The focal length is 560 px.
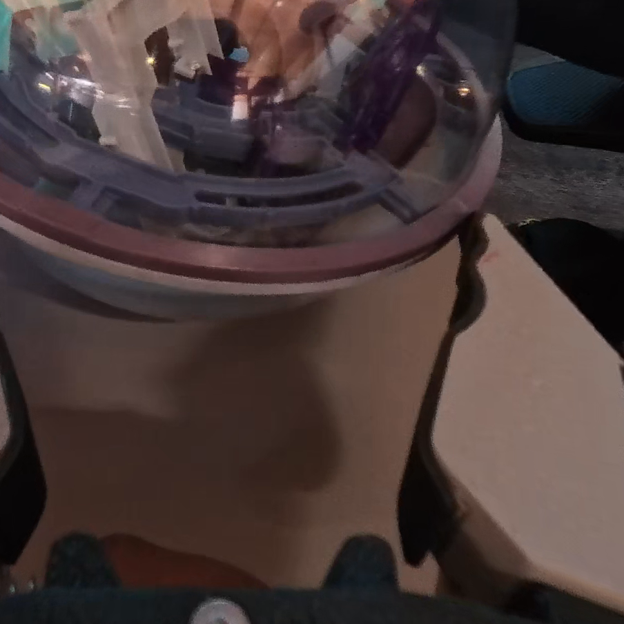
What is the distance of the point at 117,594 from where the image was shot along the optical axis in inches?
2.13

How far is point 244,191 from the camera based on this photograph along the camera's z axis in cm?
9.1

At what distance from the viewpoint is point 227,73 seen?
0.292 feet

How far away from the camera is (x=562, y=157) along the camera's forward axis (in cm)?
143.8

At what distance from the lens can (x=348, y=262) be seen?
100 millimetres

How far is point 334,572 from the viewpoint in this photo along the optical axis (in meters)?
0.06

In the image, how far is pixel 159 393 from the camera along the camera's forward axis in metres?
0.18

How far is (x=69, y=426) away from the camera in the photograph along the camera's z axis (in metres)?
0.17

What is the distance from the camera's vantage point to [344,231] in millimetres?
100
